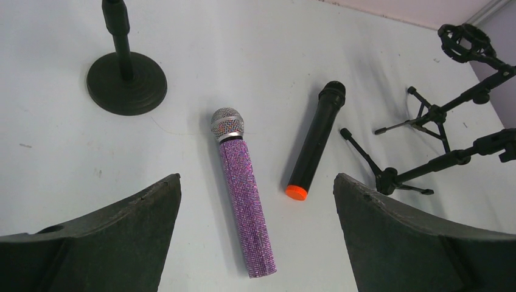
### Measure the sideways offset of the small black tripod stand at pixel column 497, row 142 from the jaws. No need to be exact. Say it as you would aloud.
Right by twenty-eight centimetres

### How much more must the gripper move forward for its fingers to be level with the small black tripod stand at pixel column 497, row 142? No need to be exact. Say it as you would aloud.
Eleven centimetres

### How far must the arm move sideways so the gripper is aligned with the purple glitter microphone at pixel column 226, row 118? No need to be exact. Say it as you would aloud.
Left by five centimetres

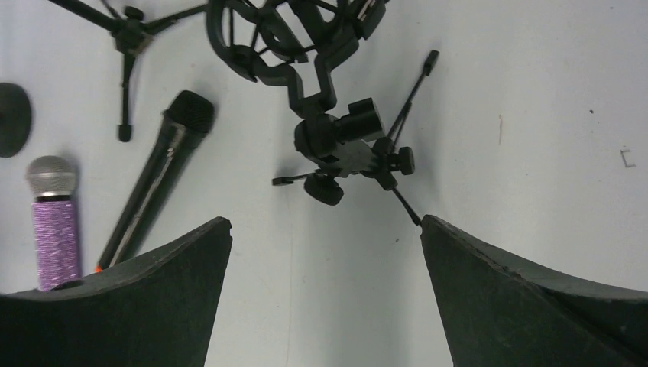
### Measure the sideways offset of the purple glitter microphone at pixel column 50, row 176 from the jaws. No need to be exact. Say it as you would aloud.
Left by thirty-four centimetres

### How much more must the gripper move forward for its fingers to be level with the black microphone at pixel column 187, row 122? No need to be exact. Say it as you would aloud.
Eighteen centimetres

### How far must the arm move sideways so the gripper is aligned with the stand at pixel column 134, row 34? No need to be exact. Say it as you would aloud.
Left by twenty-two centimetres

